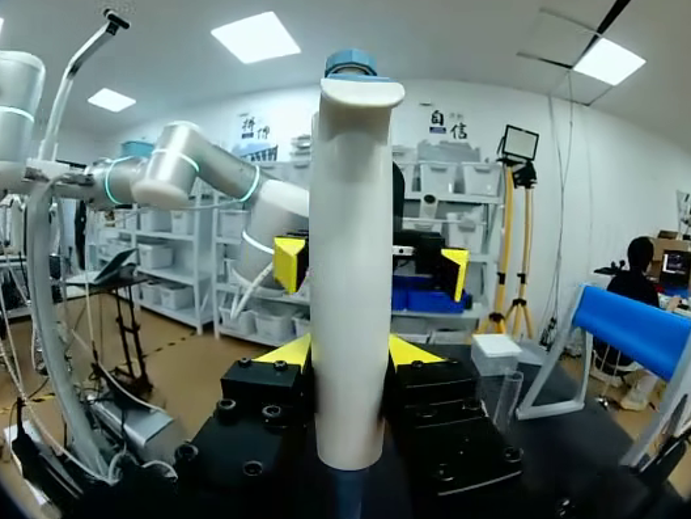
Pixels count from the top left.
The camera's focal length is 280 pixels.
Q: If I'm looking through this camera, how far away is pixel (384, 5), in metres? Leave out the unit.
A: 1.266
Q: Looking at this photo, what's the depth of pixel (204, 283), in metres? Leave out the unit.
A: 2.595
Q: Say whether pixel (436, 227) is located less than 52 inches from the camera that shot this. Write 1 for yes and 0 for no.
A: 0
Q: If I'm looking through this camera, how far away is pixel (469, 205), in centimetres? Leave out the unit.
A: 199.6
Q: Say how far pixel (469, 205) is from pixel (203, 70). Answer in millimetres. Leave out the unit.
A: 2864
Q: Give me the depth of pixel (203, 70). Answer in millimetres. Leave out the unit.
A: 2054
